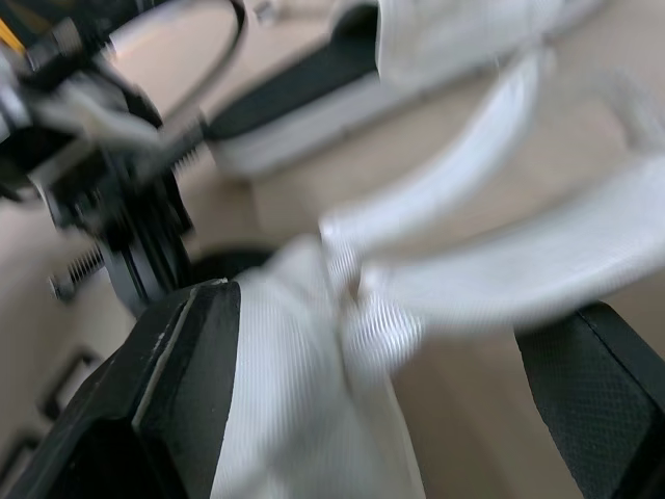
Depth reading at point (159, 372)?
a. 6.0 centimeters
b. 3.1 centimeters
a
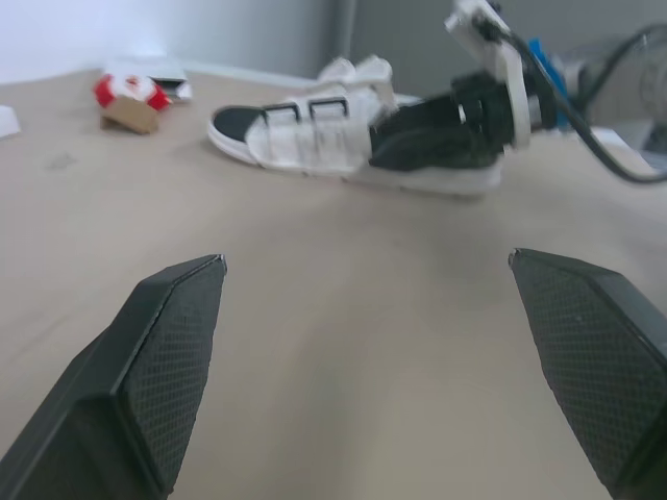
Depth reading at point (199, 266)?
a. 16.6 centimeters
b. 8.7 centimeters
b
